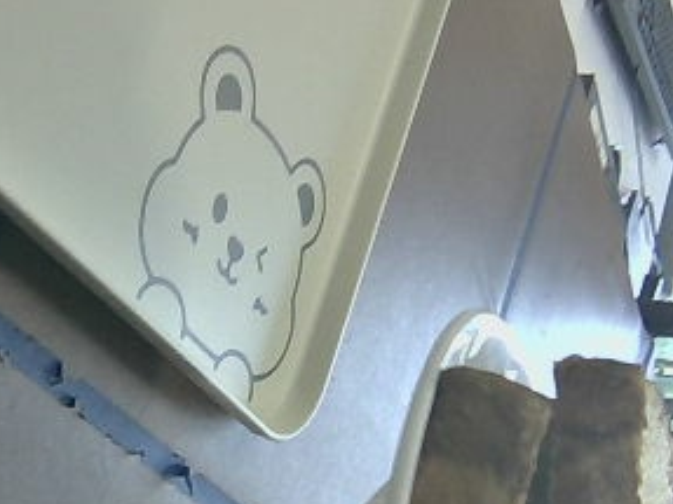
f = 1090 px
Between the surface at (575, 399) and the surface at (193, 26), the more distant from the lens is the surface at (193, 26).
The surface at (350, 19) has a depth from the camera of 46 centimeters.
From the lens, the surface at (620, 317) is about 96 centimeters away.
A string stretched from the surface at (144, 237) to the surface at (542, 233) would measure 43 centimeters.
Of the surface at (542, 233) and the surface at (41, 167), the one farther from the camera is the surface at (542, 233).
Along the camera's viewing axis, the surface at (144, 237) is 34 centimeters out.
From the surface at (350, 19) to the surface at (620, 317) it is 57 centimeters.
